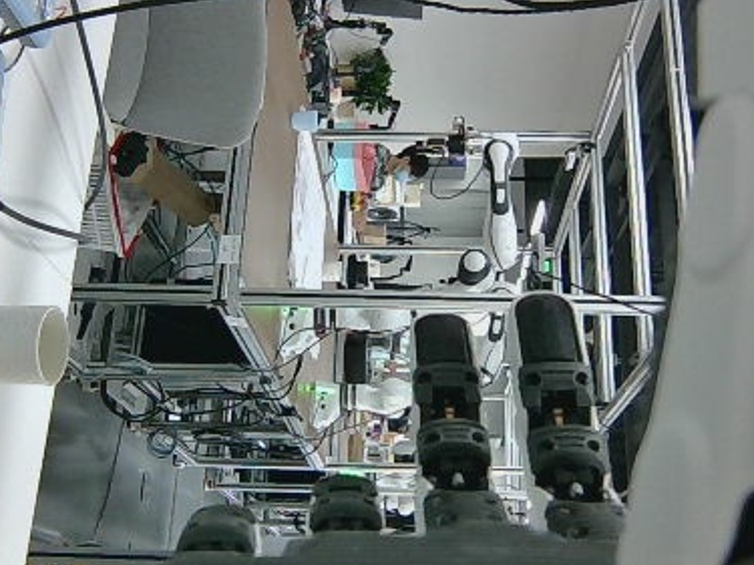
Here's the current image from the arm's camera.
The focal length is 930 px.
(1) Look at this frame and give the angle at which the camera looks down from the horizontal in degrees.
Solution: about 2°
